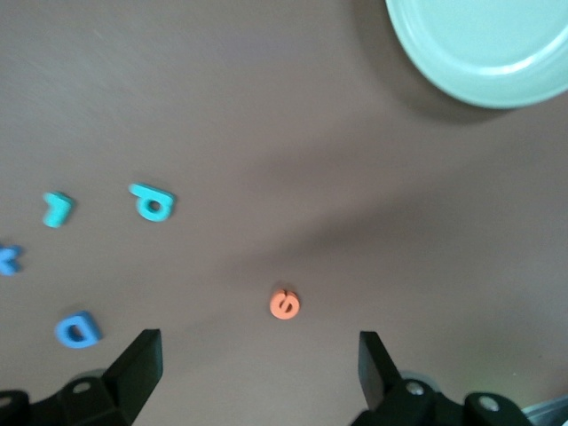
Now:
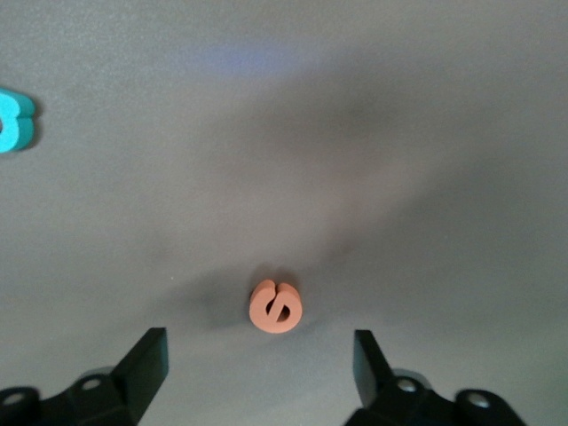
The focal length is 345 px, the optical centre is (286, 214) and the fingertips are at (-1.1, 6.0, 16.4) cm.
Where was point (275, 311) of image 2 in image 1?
[284, 306]
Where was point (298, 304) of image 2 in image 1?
[297, 303]
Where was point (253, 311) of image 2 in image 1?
[273, 305]
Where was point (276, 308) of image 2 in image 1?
[285, 304]
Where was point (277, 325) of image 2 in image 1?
[285, 314]
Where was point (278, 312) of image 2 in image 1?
[286, 307]
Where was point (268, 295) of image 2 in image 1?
[281, 297]
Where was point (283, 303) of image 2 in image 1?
[289, 302]
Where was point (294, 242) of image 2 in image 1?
[296, 269]
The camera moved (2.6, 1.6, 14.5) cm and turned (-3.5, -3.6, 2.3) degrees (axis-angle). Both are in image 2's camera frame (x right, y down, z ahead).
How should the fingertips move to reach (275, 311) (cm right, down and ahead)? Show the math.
In image 1: (284, 306)
Lens distortion: small
Without the rotation = (284, 306) rotated by (3.5, 3.6, -2.3) degrees = (309, 283)
Shift in x = 309 − 275 = 34 px
Pixels from centre = 309 − 286 = 23 px
Depth = (focal length × move right − pixels from centre × move ahead) ÷ shift = (345 × 2.6 − 23 × 14.5) ÷ 34 = (897 − 333.5) ÷ 34 = 563.5 ÷ 34 = 16.6 cm
Right of the camera = (x − centre x) × depth ÷ focal length = (275 − 286) × 16.6 ÷ 345 = -0.5 cm
Down from the camera = (y − centre y) × depth ÷ focal length = (311 − 214) × 16.6 ÷ 345 = 4.7 cm
Offset = (right, down, depth) − fingertips = (-0.5, 4.7, 16.6) − (-1.1, 6.0, 16.4) = (0.6, -1.3, 0.2) cm
Would closing now pinch that exact spot? maybe
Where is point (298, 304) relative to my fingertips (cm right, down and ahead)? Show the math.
In image 1: (297, 303)
Lens distortion: small
Without the rotation = (297, 303) rotated by (3.5, 3.6, -2.3) degrees = (322, 280)
Shift in x = 322 − 298 = 24 px
Pixels from centre = 322 − 286 = 36 px
Depth = (focal length × move right − pixels from centre × move ahead) ÷ shift = (345 × 2.6 − 36 × 14.5) ÷ 24 = (897 − 522) ÷ 24 = 375 ÷ 24 = 15.6 cm
Right of the camera = (x − centre x) × depth ÷ focal length = (298 − 286) × 15.6 ÷ 345 = 0.5 cm
Down from the camera = (y − centre y) × depth ÷ focal length = (304 − 214) × 15.6 ÷ 345 = 4.1 cm
Offset = (right, down, depth) − fingertips = (0.5, 4.1, 15.6) − (-1.1, 6.0, 16.4) = (1.6, -1.9, -0.8) cm
Would closing now pinch that exact spot? no
